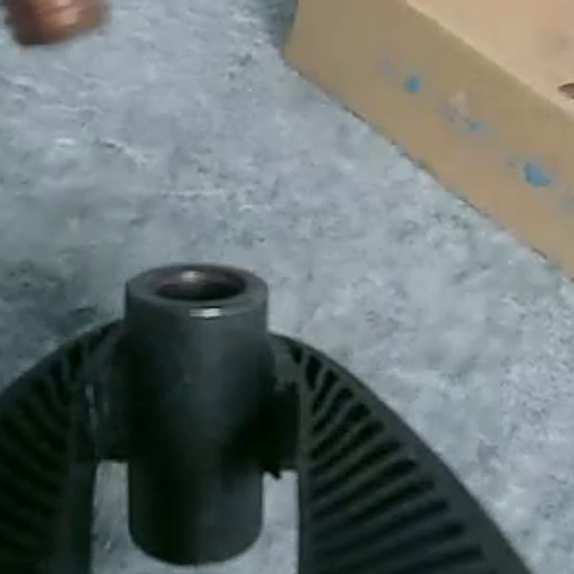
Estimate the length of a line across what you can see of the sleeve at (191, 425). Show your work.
Real span ~ 4.0 cm
Endpoints: (174, 264), (207, 563)
Apparent span = sqrt((207 - 174)**2 + (563 - 264)**2) = 301 px
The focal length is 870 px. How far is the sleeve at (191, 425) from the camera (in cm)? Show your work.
Distance = focal length * real span / apparent span = 870 * 4.0 / 301 = 11.6 cm
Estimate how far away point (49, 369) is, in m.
0.113
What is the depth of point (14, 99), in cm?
26.1
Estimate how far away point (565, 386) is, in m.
0.234
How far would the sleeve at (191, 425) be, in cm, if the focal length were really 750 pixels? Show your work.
Distance = focal length * real span / apparent span = 750 * 4.0 / 301 = 10.0 cm
